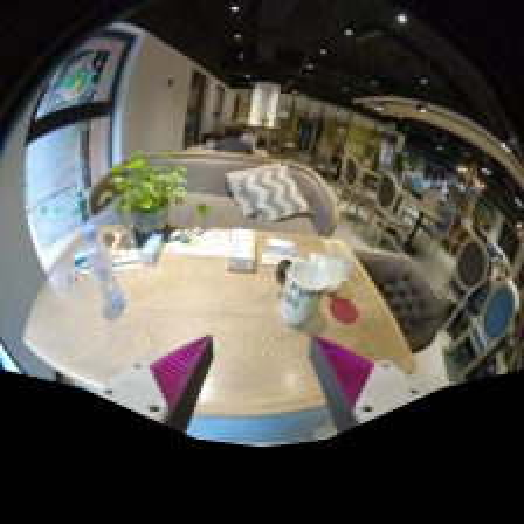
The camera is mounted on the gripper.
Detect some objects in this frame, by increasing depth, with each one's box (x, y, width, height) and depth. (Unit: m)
- clear plastic bottle: [84, 225, 42, 84]; 0.317 m
- white mug: [276, 260, 54, 65]; 0.476 m
- green potted plant: [98, 152, 110, 89]; 0.512 m
- red round coaster: [330, 299, 28, 24]; 0.529 m
- small cardboard box: [140, 234, 24, 33]; 0.530 m
- small cardboard box: [227, 229, 28, 42]; 0.562 m
- brown tufted armchair: [353, 250, 89, 103]; 0.777 m
- gray zigzag pillow: [241, 166, 70, 56]; 1.339 m
- gray sofa: [87, 152, 252, 84]; 1.413 m

